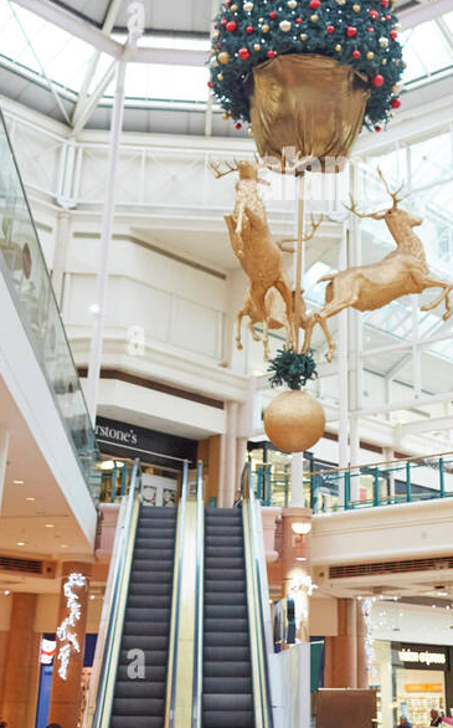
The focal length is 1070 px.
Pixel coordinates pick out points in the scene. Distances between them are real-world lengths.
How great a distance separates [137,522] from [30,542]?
3837mm

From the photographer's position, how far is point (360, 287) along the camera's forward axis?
11979mm

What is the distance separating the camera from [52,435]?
1268cm

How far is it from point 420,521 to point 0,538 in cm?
735

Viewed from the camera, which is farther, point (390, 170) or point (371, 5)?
point (390, 170)

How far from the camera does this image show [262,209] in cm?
1107

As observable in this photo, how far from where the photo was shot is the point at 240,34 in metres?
9.62

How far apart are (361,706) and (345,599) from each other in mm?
9650

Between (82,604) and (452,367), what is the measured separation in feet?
47.1

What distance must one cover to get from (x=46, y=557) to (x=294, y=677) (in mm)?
11944

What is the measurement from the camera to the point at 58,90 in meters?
26.4

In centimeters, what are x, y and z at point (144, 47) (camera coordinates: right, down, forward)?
(-190, -727, 2416)

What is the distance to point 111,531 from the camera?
19.4 meters

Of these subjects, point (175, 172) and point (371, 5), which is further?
point (175, 172)

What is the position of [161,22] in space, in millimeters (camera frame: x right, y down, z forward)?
(-1563, -8141, 24994)

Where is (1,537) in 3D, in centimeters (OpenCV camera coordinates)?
(-373, 284, 1879)

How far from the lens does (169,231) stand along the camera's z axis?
26.6 meters

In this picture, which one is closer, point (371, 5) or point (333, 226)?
point (371, 5)

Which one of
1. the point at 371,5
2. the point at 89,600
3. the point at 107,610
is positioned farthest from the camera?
the point at 89,600

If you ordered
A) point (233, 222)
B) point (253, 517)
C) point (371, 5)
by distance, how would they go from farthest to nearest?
point (253, 517) → point (233, 222) → point (371, 5)

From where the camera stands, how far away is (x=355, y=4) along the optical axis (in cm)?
930

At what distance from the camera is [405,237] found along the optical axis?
12220 millimetres

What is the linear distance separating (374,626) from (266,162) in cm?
1990
